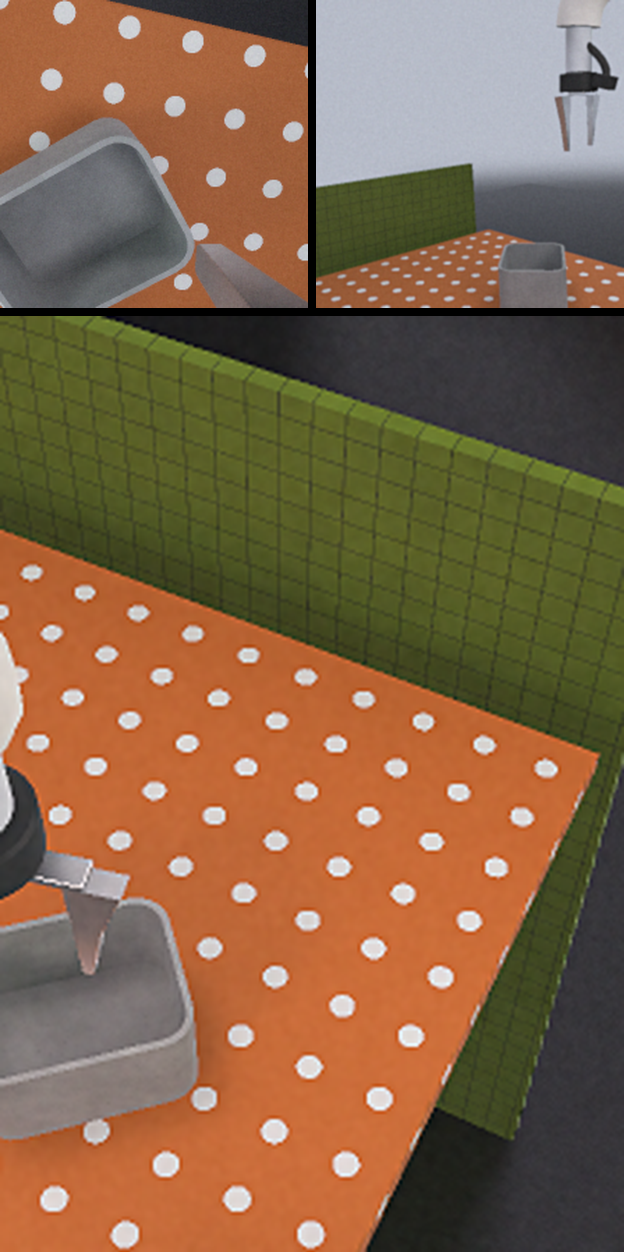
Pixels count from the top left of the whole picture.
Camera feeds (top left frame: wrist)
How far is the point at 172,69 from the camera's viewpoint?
39.8cm

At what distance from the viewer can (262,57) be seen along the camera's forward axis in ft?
1.35

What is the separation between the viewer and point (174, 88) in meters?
0.40

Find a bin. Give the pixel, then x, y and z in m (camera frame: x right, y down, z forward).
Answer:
(75, 229), at (-0.076, 0.072, 0.412)

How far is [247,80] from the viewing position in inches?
16.32

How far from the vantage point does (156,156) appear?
0.41 m
